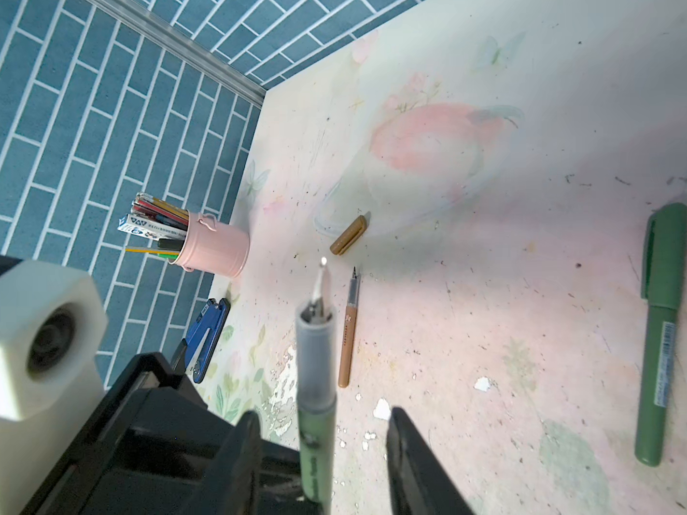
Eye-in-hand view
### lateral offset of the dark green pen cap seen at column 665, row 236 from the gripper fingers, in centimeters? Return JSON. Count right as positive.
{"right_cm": 20.6}

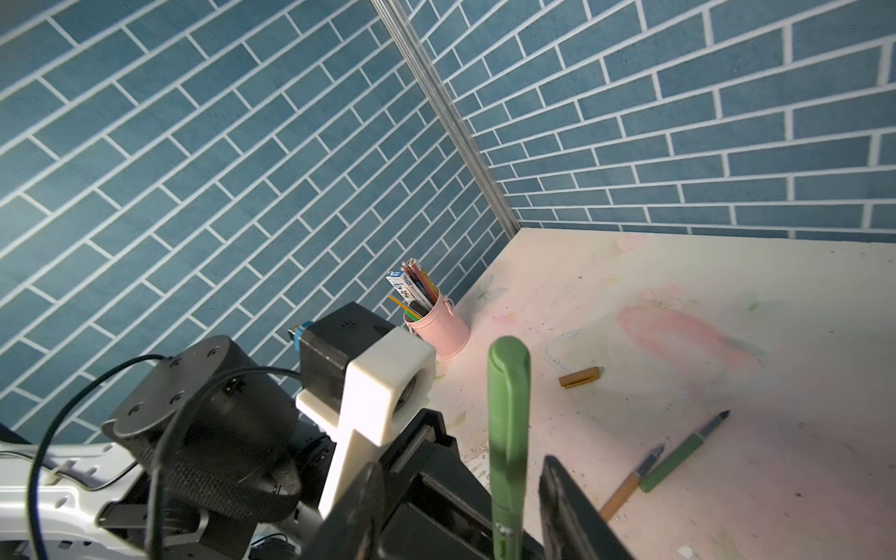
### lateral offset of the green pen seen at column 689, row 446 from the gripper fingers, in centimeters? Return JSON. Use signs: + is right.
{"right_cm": 25.3}

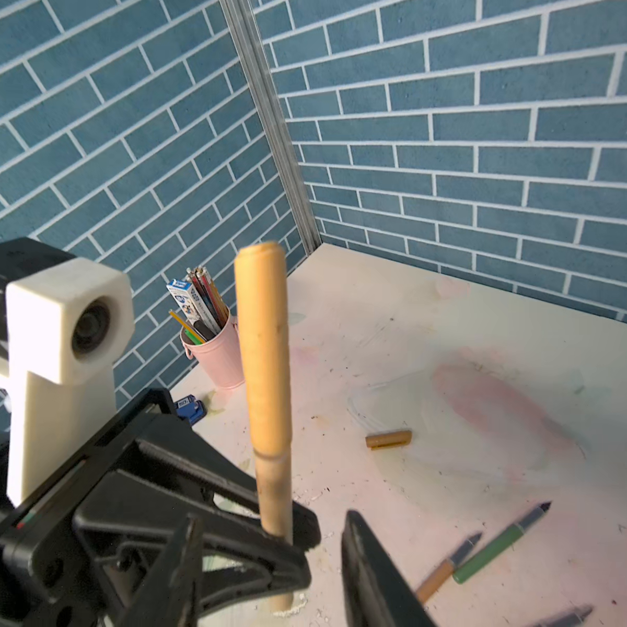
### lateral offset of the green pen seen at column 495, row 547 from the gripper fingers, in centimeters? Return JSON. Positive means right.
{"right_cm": 23.0}

